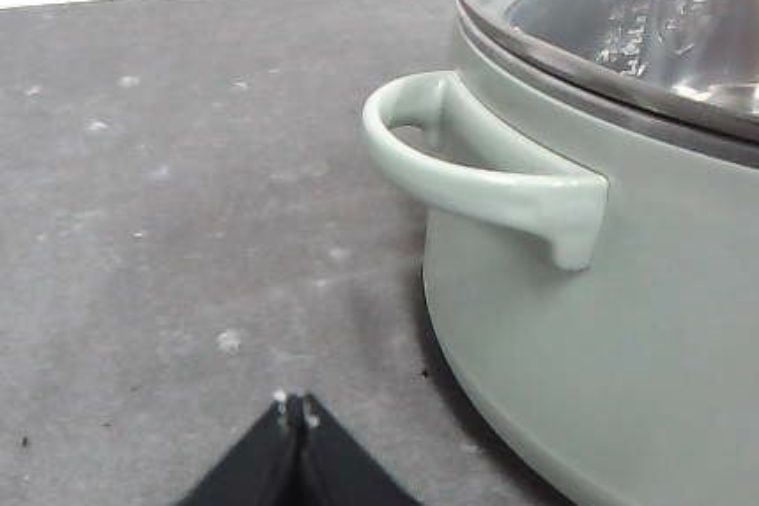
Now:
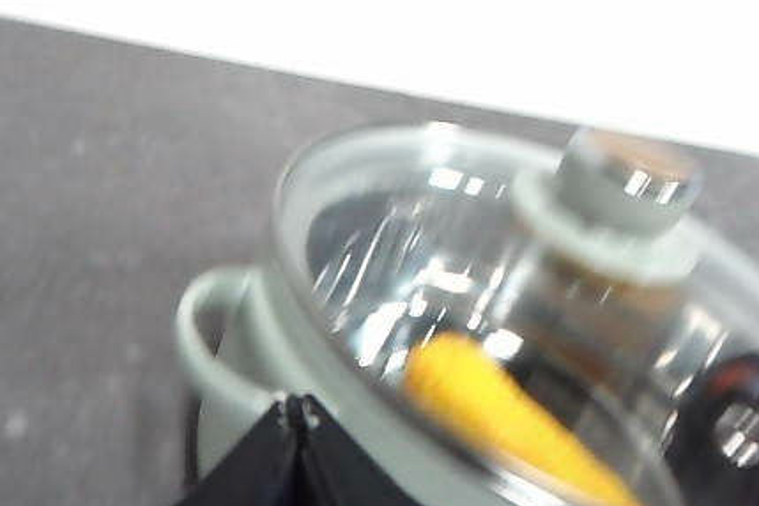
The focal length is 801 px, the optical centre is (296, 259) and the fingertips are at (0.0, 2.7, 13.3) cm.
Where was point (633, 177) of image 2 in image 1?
out of view
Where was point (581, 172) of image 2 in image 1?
out of view
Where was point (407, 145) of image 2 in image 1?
out of view
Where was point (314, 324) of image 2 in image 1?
[549, 68]
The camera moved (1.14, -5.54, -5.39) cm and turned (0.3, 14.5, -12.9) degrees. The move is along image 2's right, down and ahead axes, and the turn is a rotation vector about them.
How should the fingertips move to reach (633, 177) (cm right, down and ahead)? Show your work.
In image 1: out of view, so can't triangulate
Depth by eye ≈ 26.9 cm
Right of the camera = (x - centre x) * depth / focal length = (633 - 296) * 26.9 / 801 = 11.3 cm
Down from the camera = (y - centre y) * depth / focal length = (177 - 259) * 26.9 / 801 = -2.8 cm
From the fingertips = (right, down, depth) - fingertips = (11.3, -2.8, 26.9) - (0.0, 2.7, 13.3) = (11.3, -5.5, 13.6) cm
Between the fingers? no
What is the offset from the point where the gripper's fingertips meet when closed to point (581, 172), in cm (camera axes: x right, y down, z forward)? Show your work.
In image 1: out of view, so can't triangulate
Depth by eye ≈ 28.3 cm
Right of the camera = (x - centre x) * depth / focal length = (581 - 296) * 28.3 / 801 = 10.1 cm
Down from the camera = (y - centre y) * depth / focal length = (172 - 259) * 28.3 / 801 = -3.1 cm
From the fingertips = (right, down, depth) - fingertips = (10.1, -3.1, 28.3) - (0.0, 2.7, 13.3) = (10.1, -5.8, 15.0) cm
Between the fingers? no
